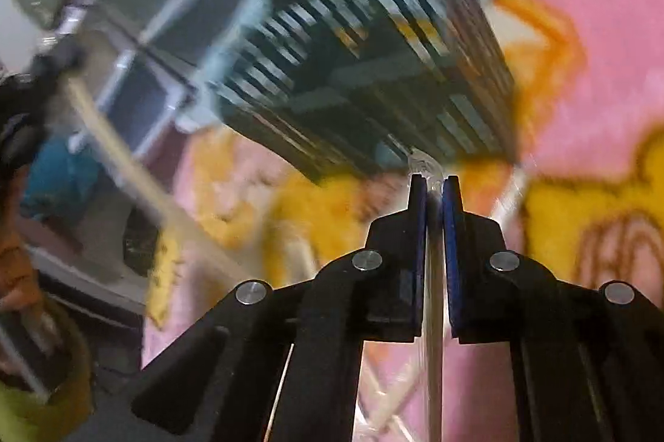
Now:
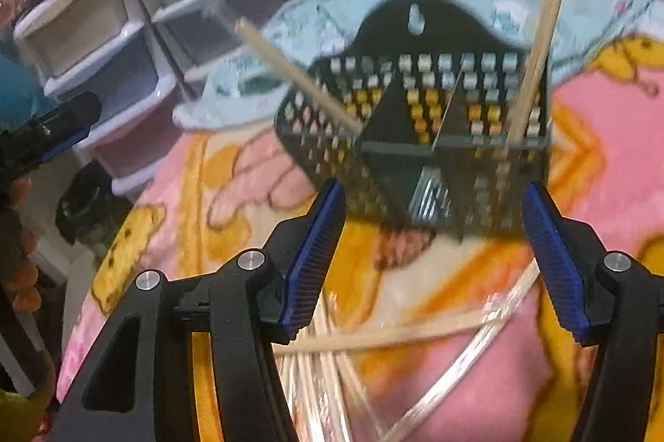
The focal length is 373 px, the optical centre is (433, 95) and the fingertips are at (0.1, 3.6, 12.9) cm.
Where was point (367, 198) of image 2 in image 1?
[328, 154]
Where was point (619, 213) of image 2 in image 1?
[607, 109]
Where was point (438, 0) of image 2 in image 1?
out of view
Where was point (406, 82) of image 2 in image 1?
[333, 27]
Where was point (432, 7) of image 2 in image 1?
out of view
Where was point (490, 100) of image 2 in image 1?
[421, 22]
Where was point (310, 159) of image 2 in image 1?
[260, 129]
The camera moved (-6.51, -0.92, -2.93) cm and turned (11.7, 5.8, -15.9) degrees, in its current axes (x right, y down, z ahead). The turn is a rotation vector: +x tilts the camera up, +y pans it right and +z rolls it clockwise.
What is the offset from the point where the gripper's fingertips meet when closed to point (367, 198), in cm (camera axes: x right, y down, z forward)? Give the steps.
In image 1: (328, 154)
Lens distortion: small
With the camera's turn undone = (328, 154) rotated by (-11.7, -5.8, 15.9) degrees = (256, 199)
Parallax in x = 256 - 367 = -111 px
Pixels from centre = 256 - 433 = -177 px
Depth = (focal length × move right - pixels from centre × move ahead) / parallax = (373 × (-6.51) - (-177) × (-2.93)) / (-111) = (-2428.23 - 518.61) / (-111) = -2946.84 / (-111) = 26.5 cm
Right of the camera ≈ -4.9 cm
Down from the camera ≈ 7.6 cm
From the fingertips = (right, down, depth) - fingertips = (-4.9, 7.6, 26.5) - (0.1, 3.6, 12.9) = (-5.0, 4.0, 13.6) cm
Between the fingers? no
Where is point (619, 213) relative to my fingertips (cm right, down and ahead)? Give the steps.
In image 1: (607, 109)
Lens distortion: too large to triangulate
Depth ≈ 24.6 cm
Right of the camera ≈ 14.0 cm
Down from the camera ≈ 8.9 cm
From the fingertips = (right, down, depth) - fingertips = (14.0, 8.9, 24.6) - (0.1, 3.6, 12.9) = (13.9, 5.3, 11.7) cm
Between the fingers? no
